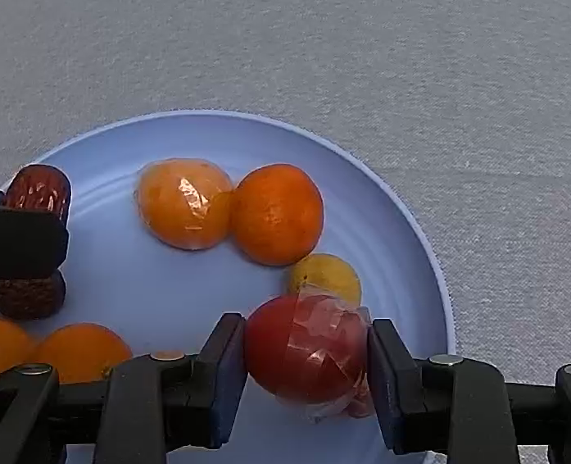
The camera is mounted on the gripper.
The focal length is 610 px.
Prompt: Of the two, the wrinkled dark red date at [38, 188] and the light blue plate at [395, 212], which one is farther back?
Response: The light blue plate is the farther one.

Prompt: How far is the point at [288, 135] from me, looking through this camera (mm)?
Response: That's 248 millimeters.

Prompt: Estimate how far from the lens the point at [507, 127] is. (Unit: mm)
Response: Close to 273 millimeters.

Prompt: Need depth of the point at [368, 187] from the camera. (Unit: mm)
Response: I'd say 233 millimeters.

